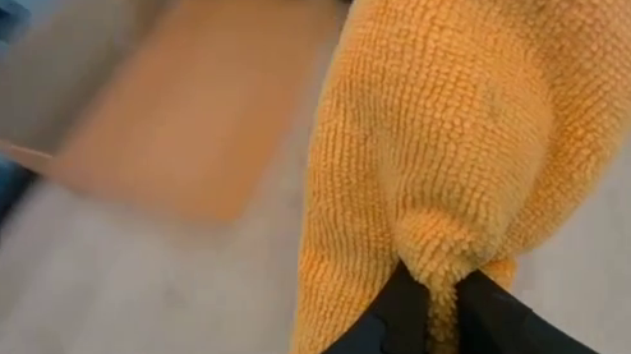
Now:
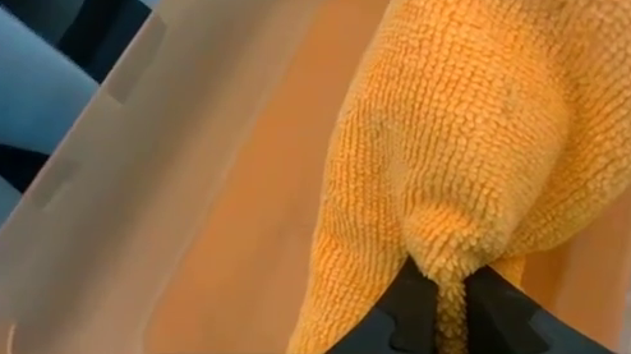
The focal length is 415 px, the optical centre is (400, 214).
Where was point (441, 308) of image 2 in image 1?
on the gripper
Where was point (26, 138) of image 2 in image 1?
out of view
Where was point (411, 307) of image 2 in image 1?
on the gripper
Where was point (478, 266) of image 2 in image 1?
on the gripper
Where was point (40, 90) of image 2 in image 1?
out of view
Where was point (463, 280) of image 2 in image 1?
on the gripper
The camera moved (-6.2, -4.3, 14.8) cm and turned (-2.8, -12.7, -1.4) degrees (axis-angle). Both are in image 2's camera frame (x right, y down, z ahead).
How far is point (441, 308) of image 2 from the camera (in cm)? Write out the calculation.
Match in image 1: it moves with the camera, so can't triangulate
Depth: about 8.8 cm
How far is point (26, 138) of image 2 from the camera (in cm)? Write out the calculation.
Match in image 1: out of view, so can't triangulate
Depth: about 58.8 cm
